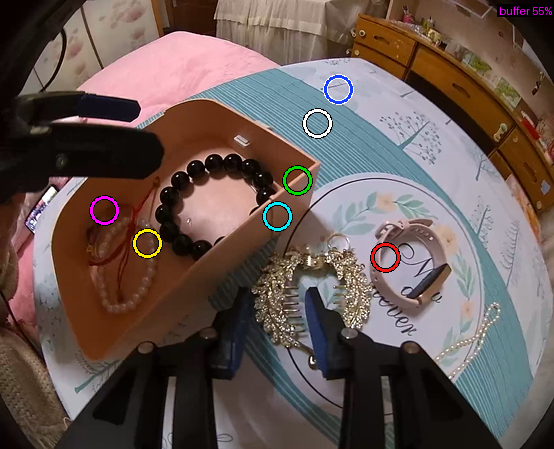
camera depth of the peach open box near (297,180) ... 103 millimetres
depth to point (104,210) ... 143 millimetres
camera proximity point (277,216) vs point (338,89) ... Point (277,216)
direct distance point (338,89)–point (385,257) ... 231 millimetres
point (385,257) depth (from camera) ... 140 millimetres
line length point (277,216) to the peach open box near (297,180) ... 24 millimetres
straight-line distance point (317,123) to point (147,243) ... 192 millimetres
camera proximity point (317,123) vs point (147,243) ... Point (147,243)
